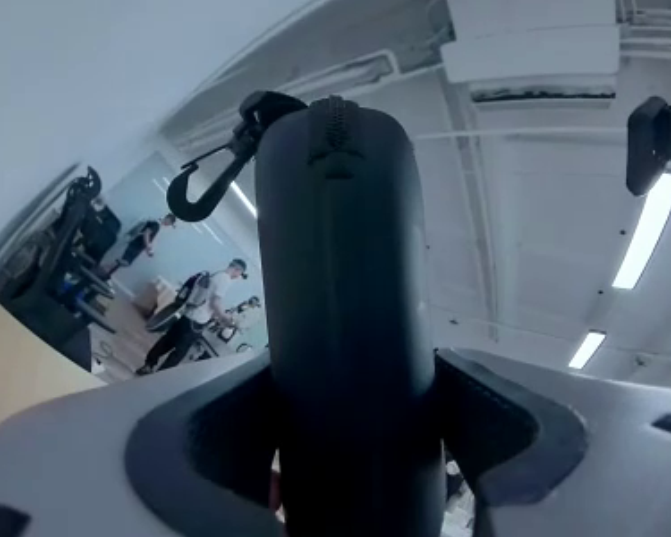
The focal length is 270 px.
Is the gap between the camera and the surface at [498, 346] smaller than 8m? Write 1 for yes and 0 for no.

1

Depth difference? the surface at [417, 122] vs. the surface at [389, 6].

Something like 0.94m.

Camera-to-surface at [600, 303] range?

It's 2.65m away.

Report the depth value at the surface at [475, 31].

The camera is 1.00m from the surface at [475, 31].

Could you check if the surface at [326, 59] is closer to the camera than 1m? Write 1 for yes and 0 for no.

0

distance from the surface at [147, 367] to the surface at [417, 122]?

Just about 3.72m.

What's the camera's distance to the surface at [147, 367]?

The depth is 2.54m.

